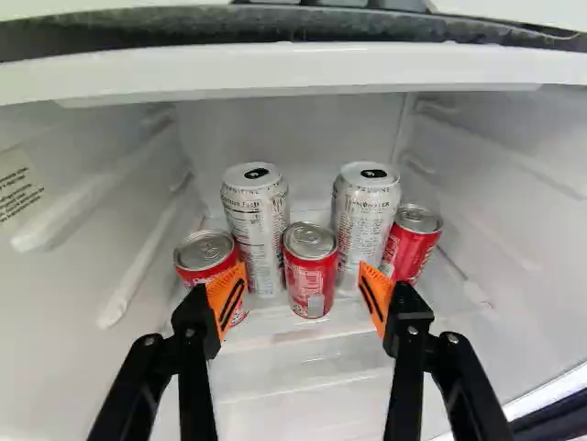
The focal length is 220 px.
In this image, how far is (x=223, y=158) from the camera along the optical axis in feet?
1.262

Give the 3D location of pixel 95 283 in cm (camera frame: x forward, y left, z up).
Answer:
(16.5, 16.0, -4.1)

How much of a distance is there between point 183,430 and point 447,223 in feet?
1.185

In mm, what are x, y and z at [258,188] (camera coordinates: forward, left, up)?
(190, 39, 36)

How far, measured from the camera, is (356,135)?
40.0 cm

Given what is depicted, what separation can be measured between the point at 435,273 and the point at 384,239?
0.510ft

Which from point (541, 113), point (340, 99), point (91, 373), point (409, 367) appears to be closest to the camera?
point (409, 367)

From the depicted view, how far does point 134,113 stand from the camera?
0.754 ft

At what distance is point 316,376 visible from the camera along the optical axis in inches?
13.76

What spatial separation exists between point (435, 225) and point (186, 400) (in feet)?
0.803

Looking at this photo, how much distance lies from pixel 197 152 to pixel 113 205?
208 millimetres

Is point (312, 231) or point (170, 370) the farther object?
point (312, 231)

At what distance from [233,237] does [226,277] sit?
0.064m

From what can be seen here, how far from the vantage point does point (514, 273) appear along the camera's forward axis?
0.233 meters

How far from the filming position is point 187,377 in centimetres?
9.5

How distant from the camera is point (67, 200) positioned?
0.147 metres

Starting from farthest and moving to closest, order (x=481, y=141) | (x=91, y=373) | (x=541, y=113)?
(x=481, y=141)
(x=541, y=113)
(x=91, y=373)

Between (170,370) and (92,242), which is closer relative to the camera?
(170,370)

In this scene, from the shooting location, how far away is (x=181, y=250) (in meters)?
0.203

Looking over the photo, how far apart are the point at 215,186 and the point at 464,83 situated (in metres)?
0.387

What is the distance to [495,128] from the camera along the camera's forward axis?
237 millimetres

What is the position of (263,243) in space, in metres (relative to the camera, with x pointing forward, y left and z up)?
(0.217, 0.039, -0.013)

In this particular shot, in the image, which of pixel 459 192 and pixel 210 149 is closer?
pixel 459 192
